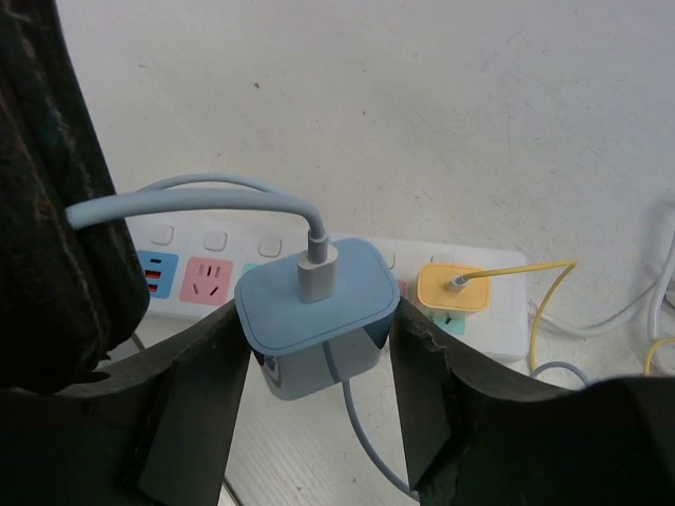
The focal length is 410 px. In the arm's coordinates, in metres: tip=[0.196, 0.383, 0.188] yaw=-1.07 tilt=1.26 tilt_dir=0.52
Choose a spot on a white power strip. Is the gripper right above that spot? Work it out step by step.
White power strip: at (195, 257)
Where the gripper would land: (320, 305)
Offset right in the image ≈ -0.108 m
Offset up in the image ≈ 0.072 m
Image right, in the arm's axes = (cos(yaw), sin(yaw)) = (cos(-1.07), sin(-1.07)) = (0.480, -0.877)
Image up, in the arm's axes = (-sin(yaw), cos(yaw)) = (0.877, 0.480)
Move = offset right * image right + offset up * image up = -0.108 * (0.480, -0.877) + 0.072 * (0.877, 0.480) = (0.011, 0.129) m
Goal = tip + move = (0.196, 0.383) + (0.011, 0.129) = (0.207, 0.512) m
Distance to move = sqrt(0.011^2 + 0.129^2) = 0.129 m
Lined up (within 0.02 m)? 0.129 >= 0.02, so no
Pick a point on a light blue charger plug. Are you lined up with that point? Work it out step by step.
Light blue charger plug: at (310, 347)
Where the gripper would land: (320, 305)
Offset right in the image ≈ 0.002 m
Offset up in the image ≈ -0.022 m
Image right, in the arm's axes = (cos(yaw), sin(yaw)) = (cos(-1.07), sin(-1.07)) = (0.480, -0.877)
Image up, in the arm's axes = (-sin(yaw), cos(yaw)) = (0.877, 0.480)
Move = offset right * image right + offset up * image up = 0.002 * (0.480, -0.877) + (-0.022) * (0.877, 0.480) = (-0.018, -0.012) m
Goal = tip + move = (0.196, 0.383) + (-0.018, -0.012) = (0.178, 0.371) m
Distance to move = sqrt((-0.018)^2 + (-0.012)^2) = 0.022 m
Lined up (within 0.02 m)? 0.022 >= 0.02, so no
